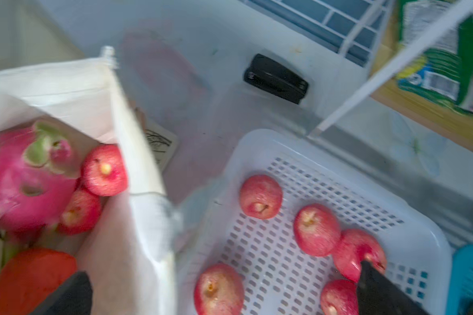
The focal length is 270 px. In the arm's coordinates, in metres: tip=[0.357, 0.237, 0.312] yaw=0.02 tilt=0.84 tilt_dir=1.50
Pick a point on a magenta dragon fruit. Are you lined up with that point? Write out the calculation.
Magenta dragon fruit: at (29, 174)
Where the gripper would land if lowered vertically: (194, 249)
Offset right in the picture ≈ -0.148 m
Offset up in the picture ≈ 0.062 m
Picture right, in the arm's axes = (cos(yaw), sin(yaw)) = (cos(0.02), sin(0.02)) = (1.000, 0.020)
Picture up, in the arm's axes = (-sin(yaw), cos(yaw)) = (-0.020, 1.000)
Move = offset right * picture right + offset up * picture up = -0.148 * (1.000, 0.020) + 0.062 * (-0.020, 1.000) = (-0.149, 0.059) m
Target = tip + move = (0.357, 0.237) + (-0.149, 0.059) = (0.208, 0.296) m
Distance to move = sqrt((-0.149)^2 + 0.059^2) = 0.160 m
Lined up (within 0.02 m)? 0.160 >= 0.02, so no
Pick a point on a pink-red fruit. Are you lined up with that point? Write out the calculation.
Pink-red fruit: at (259, 192)
Where the gripper would land if lowered vertically: (194, 249)
Offset right in the picture ≈ 0.077 m
Offset up in the picture ≈ 0.063 m
Picture right, in the arm's axes = (cos(yaw), sin(yaw)) = (cos(0.02), sin(0.02)) = (1.000, 0.020)
Picture up, in the arm's axes = (-sin(yaw), cos(yaw)) = (-0.020, 1.000)
Move = offset right * picture right + offset up * picture up = 0.077 * (1.000, 0.020) + 0.063 * (-0.020, 1.000) = (0.076, 0.065) m
Target = tip + move = (0.357, 0.237) + (0.076, 0.065) = (0.433, 0.302) m
Distance to move = sqrt(0.076^2 + 0.065^2) = 0.100 m
Lined up (within 0.02 m)? 0.100 >= 0.02, so no
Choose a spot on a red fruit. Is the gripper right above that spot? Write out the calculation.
Red fruit: at (219, 292)
Where the gripper would land if lowered vertically: (194, 249)
Offset right in the picture ≈ 0.026 m
Offset up in the picture ≈ -0.040 m
Picture right, in the arm's axes = (cos(yaw), sin(yaw)) = (cos(0.02), sin(0.02)) = (1.000, 0.020)
Picture up, in the arm's axes = (-sin(yaw), cos(yaw)) = (-0.020, 1.000)
Move = offset right * picture right + offset up * picture up = 0.026 * (1.000, 0.020) + (-0.040) * (-0.020, 1.000) = (0.027, -0.039) m
Target = tip + move = (0.357, 0.237) + (0.027, -0.039) = (0.384, 0.198) m
Distance to move = sqrt(0.027^2 + (-0.039)^2) = 0.047 m
Lined up (within 0.02 m)? 0.047 >= 0.02, so no
